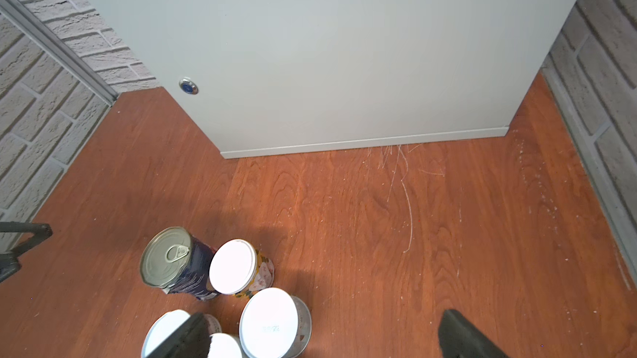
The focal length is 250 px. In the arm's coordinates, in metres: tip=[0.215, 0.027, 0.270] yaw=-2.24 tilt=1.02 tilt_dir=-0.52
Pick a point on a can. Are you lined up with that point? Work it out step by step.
Can: at (175, 261)
Spot straight below the gripper: (370, 335)
Gap right in the image ≈ -0.230 m
Gap up in the image ≈ 0.080 m
Image right, in the arm's axes = (cos(yaw), sin(yaw)) = (cos(-2.24), sin(-2.24)) = (-0.620, -0.784)
Image up, in the arm's axes = (-sin(yaw), cos(yaw)) = (0.784, -0.620)
Move = gap right * image right + gap up * image up = -0.230 * (-0.620, -0.784) + 0.080 * (0.784, -0.620) = (0.205, 0.131) m
Target = tip + move = (0.215, 0.027) + (0.205, 0.131) = (0.420, 0.158) m
Distance to move = sqrt(0.205^2 + 0.131^2) = 0.243 m
Lined up (within 0.02 m)? 0.243 >= 0.02, so no
